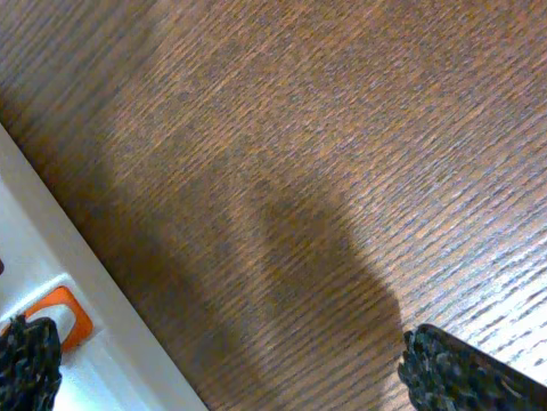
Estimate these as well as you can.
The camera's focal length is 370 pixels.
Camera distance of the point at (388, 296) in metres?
0.109
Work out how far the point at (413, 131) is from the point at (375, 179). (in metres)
0.017
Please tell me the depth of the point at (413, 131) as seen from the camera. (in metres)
0.107
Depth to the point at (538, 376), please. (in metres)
0.104
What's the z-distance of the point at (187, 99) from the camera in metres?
0.115
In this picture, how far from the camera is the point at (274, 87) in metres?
0.112
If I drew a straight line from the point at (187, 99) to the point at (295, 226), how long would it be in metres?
0.052
